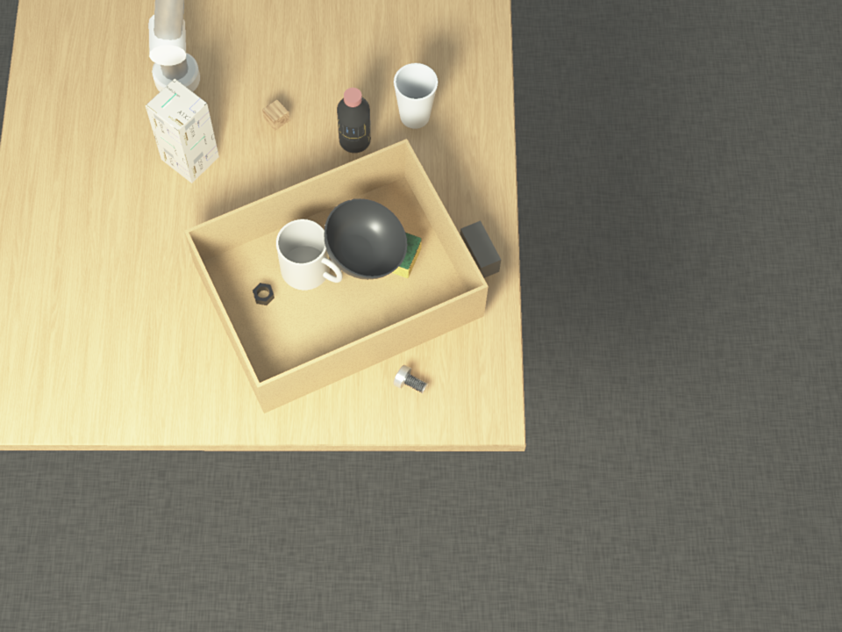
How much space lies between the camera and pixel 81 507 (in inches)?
126.89

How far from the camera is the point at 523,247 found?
349.7 cm

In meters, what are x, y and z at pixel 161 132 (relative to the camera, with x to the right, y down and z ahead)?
(-0.433, -0.305, 2.418)

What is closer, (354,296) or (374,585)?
(354,296)

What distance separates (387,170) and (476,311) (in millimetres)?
296

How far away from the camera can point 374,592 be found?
3.16 m

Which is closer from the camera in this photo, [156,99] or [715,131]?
[156,99]

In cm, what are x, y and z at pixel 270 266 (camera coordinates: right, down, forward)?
(-25.5, -8.4, 245.0)

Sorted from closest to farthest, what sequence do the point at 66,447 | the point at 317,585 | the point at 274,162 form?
the point at 66,447 → the point at 274,162 → the point at 317,585

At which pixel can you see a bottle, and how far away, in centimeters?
(353, 121), 244.9 centimeters

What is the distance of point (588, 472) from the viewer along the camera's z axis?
3275mm

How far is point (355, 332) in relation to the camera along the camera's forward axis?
2.40 metres

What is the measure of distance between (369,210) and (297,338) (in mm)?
243

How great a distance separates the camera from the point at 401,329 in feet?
7.56

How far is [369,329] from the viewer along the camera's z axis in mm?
2407

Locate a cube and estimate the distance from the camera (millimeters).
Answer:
[275,115], 2533 millimeters

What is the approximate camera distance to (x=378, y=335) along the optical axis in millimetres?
2281

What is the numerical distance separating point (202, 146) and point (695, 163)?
155.5 centimetres

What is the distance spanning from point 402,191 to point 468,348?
0.31 meters
